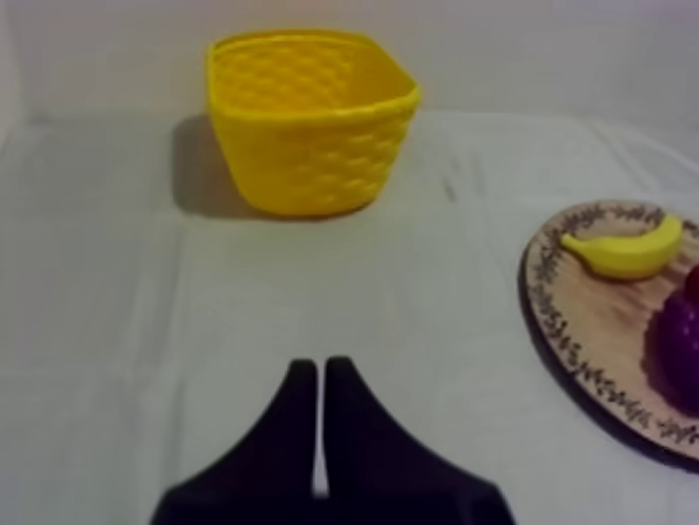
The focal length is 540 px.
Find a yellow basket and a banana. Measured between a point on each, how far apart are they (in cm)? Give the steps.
Yellow basket: pixel (314, 97), depth ≈ 63.5 cm
Banana: pixel (624, 257), depth ≈ 42.3 cm
Gap across the image ≈ 33.9 cm
Depth gap = 63.5 - 42.3 = 21.2 cm
Straight-line distance = √(gap across the image² + depth gap²) = √(33.9² + 21.2²) = 40.0 cm
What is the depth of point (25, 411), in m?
0.340
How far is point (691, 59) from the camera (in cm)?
63.8
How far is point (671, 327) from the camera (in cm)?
35.0
